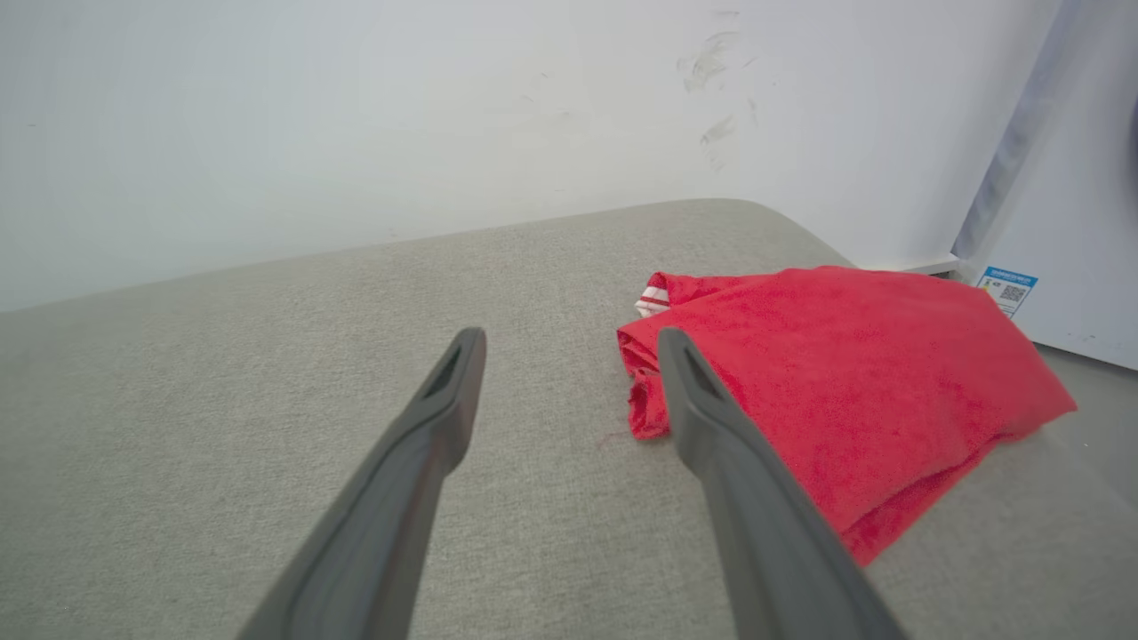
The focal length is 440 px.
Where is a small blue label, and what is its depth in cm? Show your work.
Location: (1007, 285)
Opposite edges: (984, 271), (1024, 298)
Span in pixels = sqrt((1024 - 984)^2 + (298 - 271)^2) = 48 px
True span ≈ 7.9 cm
Distance = focal length * true span / span in pixels = 440 * 7.9 / 48 = 72.4 cm
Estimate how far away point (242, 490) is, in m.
0.220
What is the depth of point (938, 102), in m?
0.618
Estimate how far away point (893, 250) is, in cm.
76.8
